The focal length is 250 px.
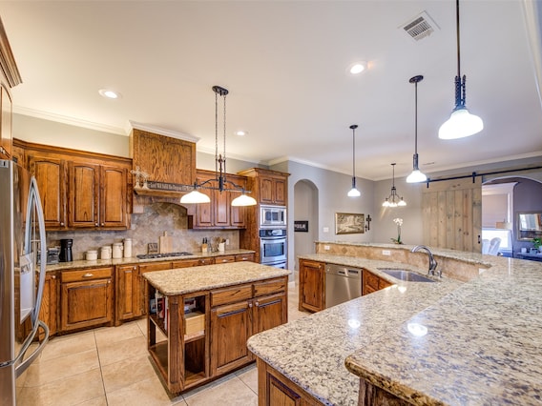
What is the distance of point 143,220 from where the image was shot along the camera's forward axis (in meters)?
4.11

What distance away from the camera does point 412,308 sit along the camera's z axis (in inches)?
62.9

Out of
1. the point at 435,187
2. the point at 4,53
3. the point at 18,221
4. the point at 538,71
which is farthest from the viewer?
the point at 435,187

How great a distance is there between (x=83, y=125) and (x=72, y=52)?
1813 mm

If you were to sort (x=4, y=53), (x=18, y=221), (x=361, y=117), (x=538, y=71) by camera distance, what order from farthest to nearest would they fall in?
(x=361, y=117), (x=538, y=71), (x=4, y=53), (x=18, y=221)

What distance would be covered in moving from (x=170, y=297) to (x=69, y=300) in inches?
79.4

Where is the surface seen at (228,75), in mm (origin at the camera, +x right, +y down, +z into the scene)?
(-399, -1202, 2389)

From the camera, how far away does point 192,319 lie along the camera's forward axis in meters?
2.04

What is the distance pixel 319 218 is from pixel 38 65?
5154mm

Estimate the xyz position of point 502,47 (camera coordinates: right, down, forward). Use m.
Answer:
(1.79, -1.21, 1.93)

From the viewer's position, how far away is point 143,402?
1987 millimetres

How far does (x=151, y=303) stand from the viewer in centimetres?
249

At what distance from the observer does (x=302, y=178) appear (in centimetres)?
568

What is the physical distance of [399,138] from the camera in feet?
13.7

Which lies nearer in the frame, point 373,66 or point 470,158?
point 373,66

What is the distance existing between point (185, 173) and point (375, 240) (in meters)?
6.07

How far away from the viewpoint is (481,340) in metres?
0.65

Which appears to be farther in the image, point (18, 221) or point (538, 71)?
point (538, 71)

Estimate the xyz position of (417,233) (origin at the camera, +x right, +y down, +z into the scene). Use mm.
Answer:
(3933, 805, 6735)

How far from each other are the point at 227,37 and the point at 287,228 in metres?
3.89

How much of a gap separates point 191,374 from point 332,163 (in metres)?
4.99

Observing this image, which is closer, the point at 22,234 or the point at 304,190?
the point at 22,234

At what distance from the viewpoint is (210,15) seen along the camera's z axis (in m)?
1.71
